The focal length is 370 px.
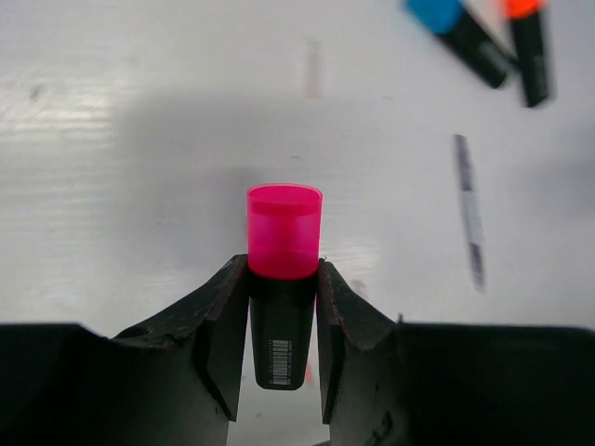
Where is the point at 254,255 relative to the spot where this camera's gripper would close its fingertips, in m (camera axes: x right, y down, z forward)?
(-0.010, -0.006, -0.016)

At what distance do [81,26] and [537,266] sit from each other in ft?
1.334

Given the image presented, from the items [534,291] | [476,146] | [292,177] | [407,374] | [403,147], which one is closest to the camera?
[407,374]

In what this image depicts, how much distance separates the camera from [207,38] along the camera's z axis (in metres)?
0.197

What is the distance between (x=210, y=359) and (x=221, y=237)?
0.523 ft

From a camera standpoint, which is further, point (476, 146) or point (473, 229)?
point (473, 229)

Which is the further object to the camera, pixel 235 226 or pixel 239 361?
pixel 235 226

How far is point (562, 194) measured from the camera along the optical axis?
13.37 inches

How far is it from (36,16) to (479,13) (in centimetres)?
27.0

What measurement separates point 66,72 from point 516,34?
301 millimetres

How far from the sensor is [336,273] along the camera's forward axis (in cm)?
12.4

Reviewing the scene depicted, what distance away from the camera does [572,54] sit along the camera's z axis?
11.73 inches

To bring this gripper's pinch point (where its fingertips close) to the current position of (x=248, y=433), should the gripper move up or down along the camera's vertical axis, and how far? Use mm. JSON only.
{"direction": "down", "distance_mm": 141}

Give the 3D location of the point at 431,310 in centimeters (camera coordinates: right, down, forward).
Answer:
(11.6, 7.3, 31.4)

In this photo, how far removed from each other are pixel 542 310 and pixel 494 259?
10.7 centimetres

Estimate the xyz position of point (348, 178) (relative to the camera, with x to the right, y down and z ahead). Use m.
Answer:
(0.035, -0.033, 0.251)

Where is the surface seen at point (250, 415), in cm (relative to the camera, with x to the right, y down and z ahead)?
(-3.5, 14.2, 27.2)

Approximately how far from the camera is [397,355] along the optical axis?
0.033 m

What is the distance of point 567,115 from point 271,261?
32.5 centimetres

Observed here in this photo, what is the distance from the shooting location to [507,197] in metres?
0.312

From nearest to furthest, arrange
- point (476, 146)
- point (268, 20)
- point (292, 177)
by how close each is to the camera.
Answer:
point (268, 20), point (292, 177), point (476, 146)

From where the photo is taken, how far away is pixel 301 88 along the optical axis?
0.223 meters

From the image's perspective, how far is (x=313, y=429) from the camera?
11.79 inches

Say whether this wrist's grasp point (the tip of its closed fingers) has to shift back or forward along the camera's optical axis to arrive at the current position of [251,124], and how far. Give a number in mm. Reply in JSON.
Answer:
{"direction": "forward", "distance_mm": 68}

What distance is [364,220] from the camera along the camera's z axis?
0.265m

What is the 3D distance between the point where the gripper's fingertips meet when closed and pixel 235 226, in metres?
0.088

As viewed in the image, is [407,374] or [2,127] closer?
[407,374]
